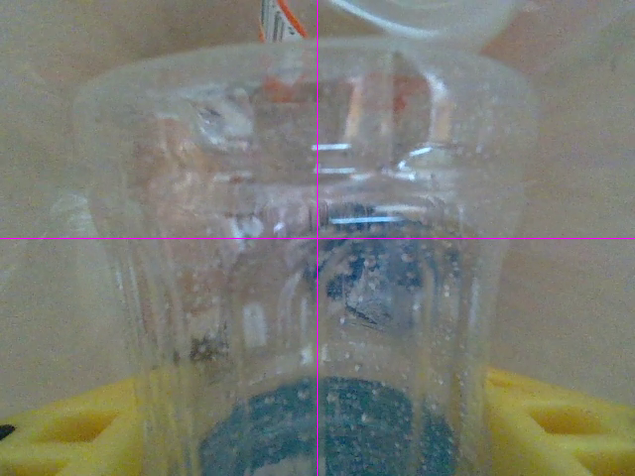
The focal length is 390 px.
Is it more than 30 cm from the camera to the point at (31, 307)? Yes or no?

no

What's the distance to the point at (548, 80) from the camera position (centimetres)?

24.8 cm

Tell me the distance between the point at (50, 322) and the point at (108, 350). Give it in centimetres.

3.5 cm

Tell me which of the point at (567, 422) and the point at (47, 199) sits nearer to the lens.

the point at (567, 422)

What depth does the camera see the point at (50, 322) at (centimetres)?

21.7 cm

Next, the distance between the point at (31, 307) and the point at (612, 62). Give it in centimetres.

38.7 cm

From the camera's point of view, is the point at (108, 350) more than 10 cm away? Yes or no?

yes

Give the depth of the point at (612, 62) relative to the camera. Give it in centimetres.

25.3 cm

